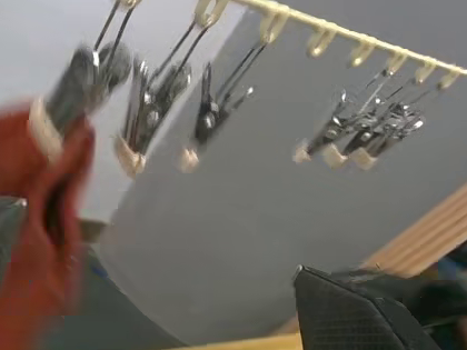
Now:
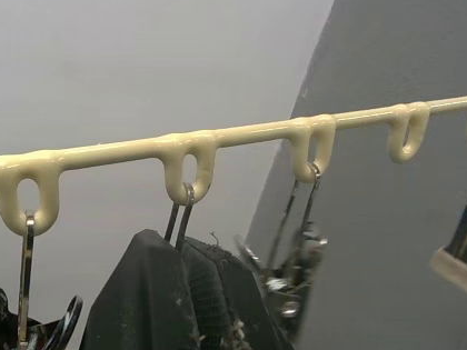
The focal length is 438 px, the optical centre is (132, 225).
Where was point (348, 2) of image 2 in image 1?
out of view
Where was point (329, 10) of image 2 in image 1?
out of view
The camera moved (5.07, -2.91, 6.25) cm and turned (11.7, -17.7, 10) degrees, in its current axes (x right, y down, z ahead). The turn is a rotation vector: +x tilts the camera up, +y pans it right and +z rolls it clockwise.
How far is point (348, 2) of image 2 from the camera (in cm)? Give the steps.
In image 1: out of view, so can't triangulate
Depth ≈ 81.1 cm
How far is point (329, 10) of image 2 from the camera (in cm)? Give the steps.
In image 1: out of view, so can't triangulate
Depth ≈ 87.6 cm
